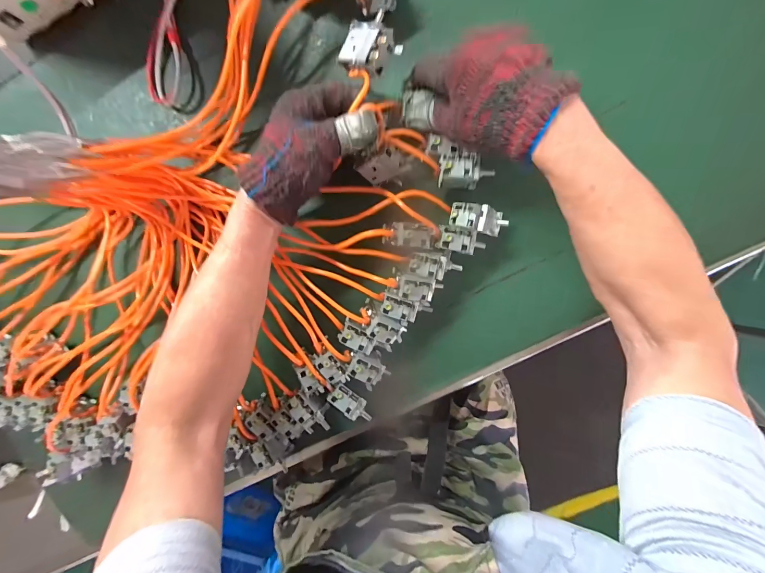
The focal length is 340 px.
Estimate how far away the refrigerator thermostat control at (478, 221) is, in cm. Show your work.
Edges: (450, 211), (508, 225)
Actual span ≈ 6.1 cm
Span in pixels = √((508 − 450)² + (225 − 211)²) = 60 px
Depth = focal length × actual span ÷ span in pixels = 340 × 6.1 ÷ 60 = 34.6 cm
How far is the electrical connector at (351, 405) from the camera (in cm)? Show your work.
Edges: (333, 389), (370, 420)
Actual span ≈ 5.4 cm
Span in pixels = √((370 − 333)² + (420 − 389)²) = 48 px
Depth = focal length × actual span ÷ span in pixels = 340 × 5.4 ÷ 48 = 38.3 cm
